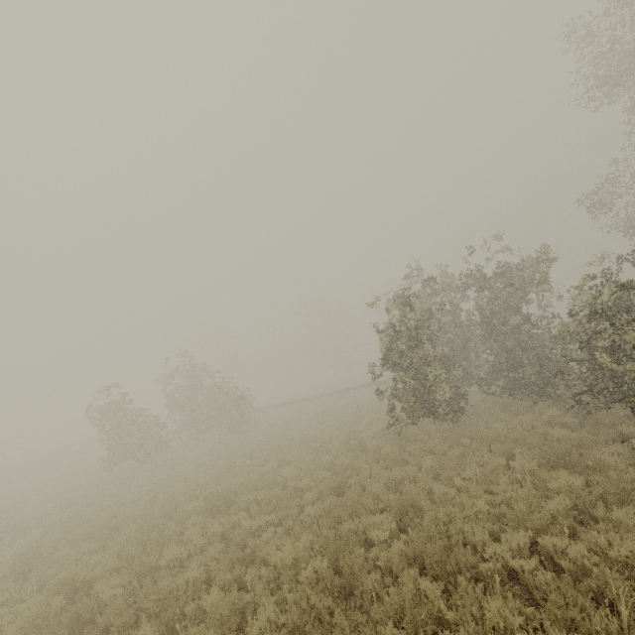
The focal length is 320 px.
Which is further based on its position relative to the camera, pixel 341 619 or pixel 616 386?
pixel 616 386

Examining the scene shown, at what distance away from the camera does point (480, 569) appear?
5223 mm

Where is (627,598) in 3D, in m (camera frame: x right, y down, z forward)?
(3.93, 3.57, 4.03)

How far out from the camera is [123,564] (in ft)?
26.3

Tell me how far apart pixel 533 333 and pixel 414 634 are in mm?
12267

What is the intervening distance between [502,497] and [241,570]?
19.4ft

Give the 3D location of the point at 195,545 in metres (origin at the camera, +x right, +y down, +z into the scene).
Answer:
(-3.34, 6.26, 8.73)

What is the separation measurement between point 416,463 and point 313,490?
3.39 m

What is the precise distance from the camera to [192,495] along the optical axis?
40.2 feet

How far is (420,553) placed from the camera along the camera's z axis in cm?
587

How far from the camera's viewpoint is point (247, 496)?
10.3 m

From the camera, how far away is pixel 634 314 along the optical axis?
9602mm

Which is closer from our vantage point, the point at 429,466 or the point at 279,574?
the point at 279,574

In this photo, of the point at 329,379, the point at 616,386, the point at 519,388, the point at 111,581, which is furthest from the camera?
the point at 329,379

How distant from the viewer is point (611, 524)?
5.52 meters

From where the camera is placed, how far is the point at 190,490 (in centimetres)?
1236

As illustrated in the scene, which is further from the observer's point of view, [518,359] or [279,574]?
[518,359]

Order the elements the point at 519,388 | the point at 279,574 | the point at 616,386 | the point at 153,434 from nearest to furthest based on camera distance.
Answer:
the point at 279,574 → the point at 616,386 → the point at 519,388 → the point at 153,434

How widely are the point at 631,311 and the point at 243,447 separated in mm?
16848

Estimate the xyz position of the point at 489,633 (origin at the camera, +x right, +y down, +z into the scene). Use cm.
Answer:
(218, 400, 402)

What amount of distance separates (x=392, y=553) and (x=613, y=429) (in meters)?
7.46

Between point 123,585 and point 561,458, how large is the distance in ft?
36.3
